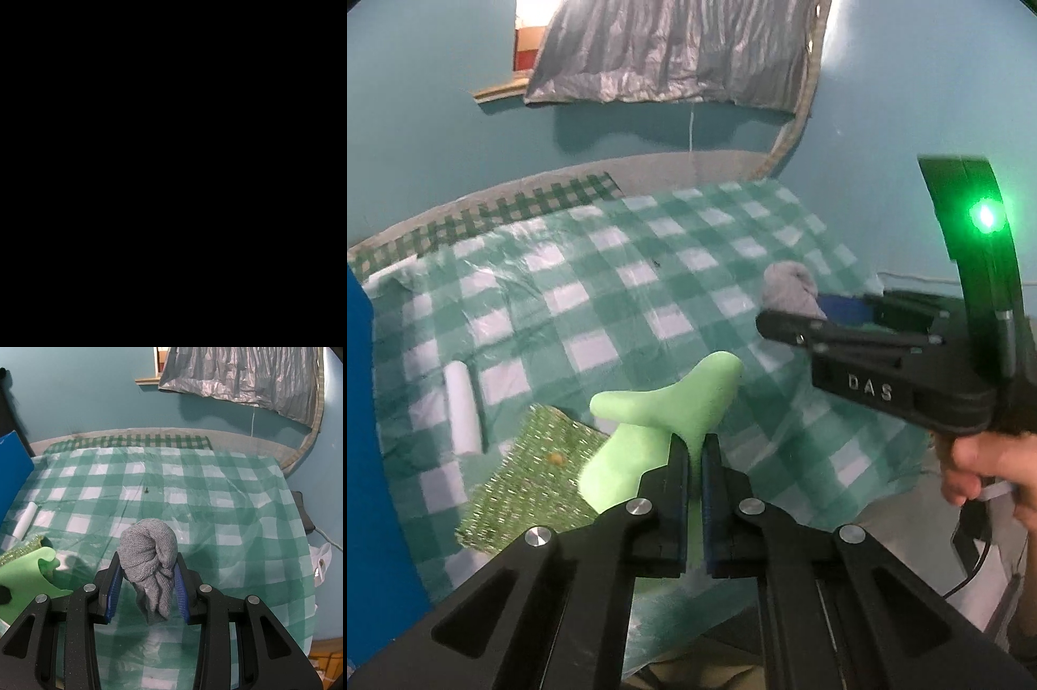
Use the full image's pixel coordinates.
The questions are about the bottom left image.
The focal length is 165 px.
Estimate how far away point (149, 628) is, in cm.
13.8
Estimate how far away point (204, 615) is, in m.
0.065
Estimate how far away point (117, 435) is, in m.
0.948
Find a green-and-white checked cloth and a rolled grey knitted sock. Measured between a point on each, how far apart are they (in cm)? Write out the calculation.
Green-and-white checked cloth: at (181, 482), depth: about 24.8 cm
Rolled grey knitted sock: at (149, 554), depth: about 9.9 cm
Offset across the image: about 9.1 cm
Depth offset = 24.8 - 9.9 = 14.9 cm
Distance = sqrt(offset across the image^2 + depth offset^2) = sqrt(9.1^2 + 14.9^2) = 17.5 cm
